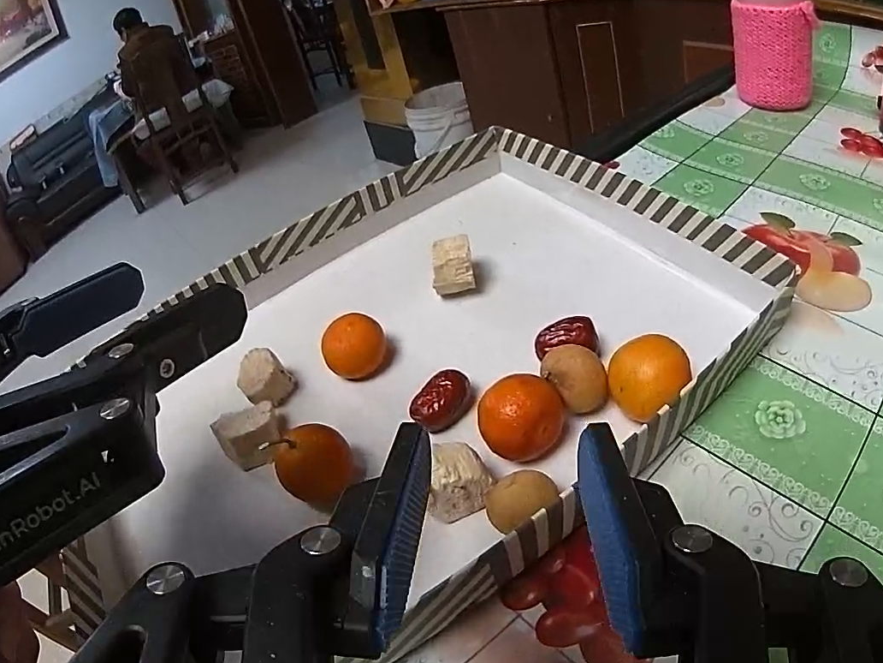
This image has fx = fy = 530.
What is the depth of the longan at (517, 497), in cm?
18.2
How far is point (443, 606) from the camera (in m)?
0.14
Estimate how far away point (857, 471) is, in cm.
16.7
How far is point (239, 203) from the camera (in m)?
2.50
